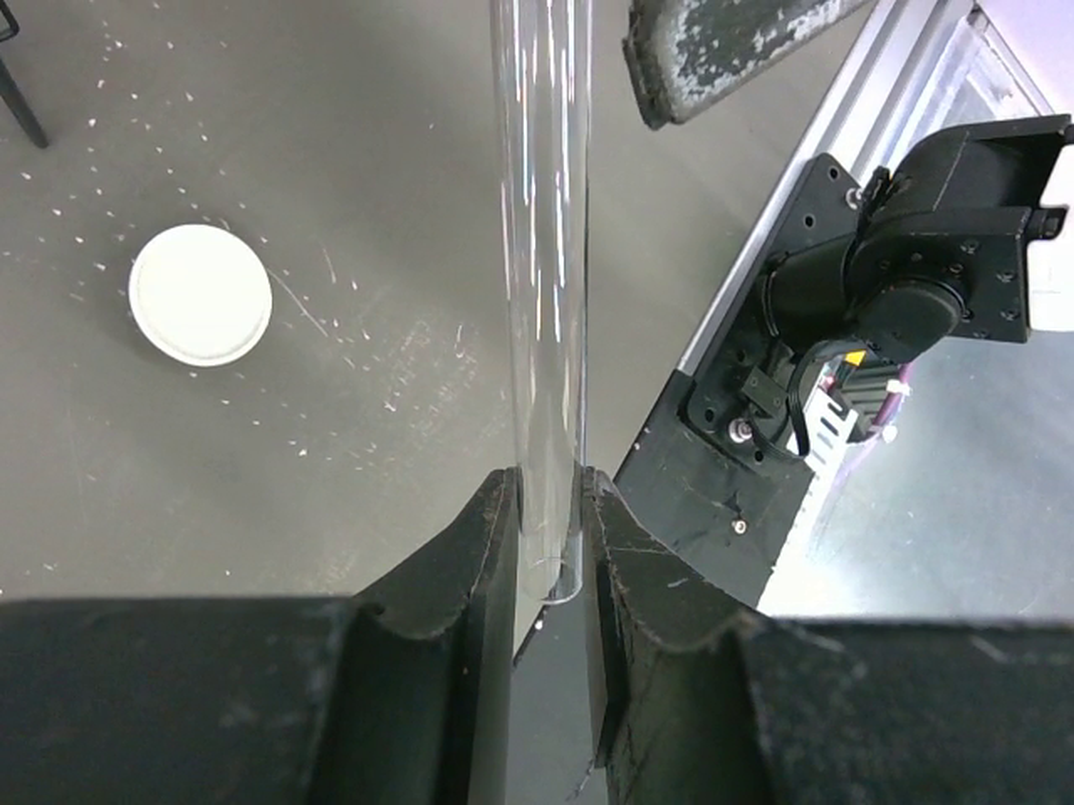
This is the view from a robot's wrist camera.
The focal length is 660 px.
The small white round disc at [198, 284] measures 5.0 cm across.
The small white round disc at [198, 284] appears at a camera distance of 24.6 cm.
